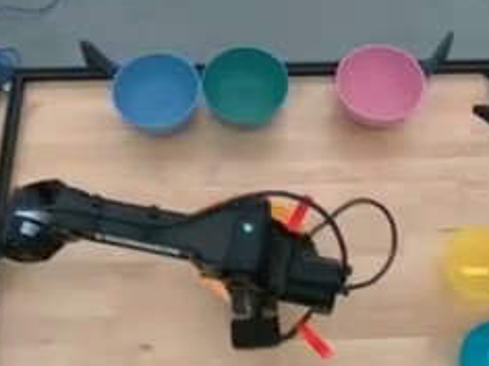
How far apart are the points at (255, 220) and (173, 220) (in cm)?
8.4
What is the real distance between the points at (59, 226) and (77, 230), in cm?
1.9
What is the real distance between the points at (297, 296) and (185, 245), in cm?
14.0
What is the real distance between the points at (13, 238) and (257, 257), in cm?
26.7
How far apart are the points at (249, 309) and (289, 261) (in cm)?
15.7
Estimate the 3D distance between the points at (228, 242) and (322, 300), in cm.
13.1
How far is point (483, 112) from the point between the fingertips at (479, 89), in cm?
3.2
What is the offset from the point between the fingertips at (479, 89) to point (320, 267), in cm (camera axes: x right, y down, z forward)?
-17.0, 18.8, -0.5
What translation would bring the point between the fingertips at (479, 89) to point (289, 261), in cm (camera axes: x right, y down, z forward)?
-20.2, 18.2, -0.1
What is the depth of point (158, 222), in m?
0.663
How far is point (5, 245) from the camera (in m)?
0.715
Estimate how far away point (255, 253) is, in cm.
64.7
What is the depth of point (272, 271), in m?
0.687
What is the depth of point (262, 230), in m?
0.659
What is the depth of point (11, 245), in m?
0.713
